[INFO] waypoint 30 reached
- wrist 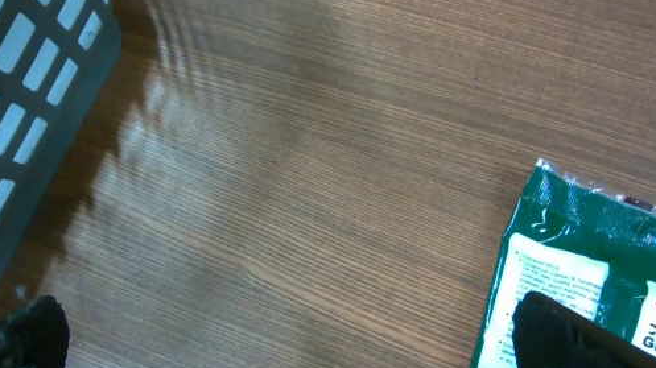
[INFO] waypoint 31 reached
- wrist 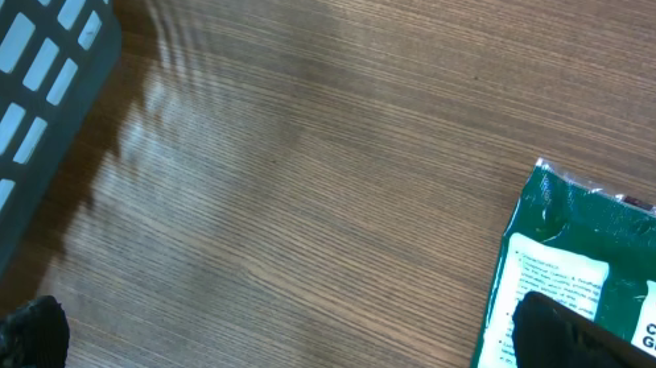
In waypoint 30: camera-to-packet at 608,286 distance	24.4 centimeters
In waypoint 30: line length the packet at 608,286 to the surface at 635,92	12.6 centimeters
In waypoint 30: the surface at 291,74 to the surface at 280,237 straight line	10.8 centimeters
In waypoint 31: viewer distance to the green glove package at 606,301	24.2 centimeters
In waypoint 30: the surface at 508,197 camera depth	26.7 centimeters
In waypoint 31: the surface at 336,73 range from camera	28.3 centimeters
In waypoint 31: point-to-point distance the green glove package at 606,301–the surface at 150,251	25.9 centimeters
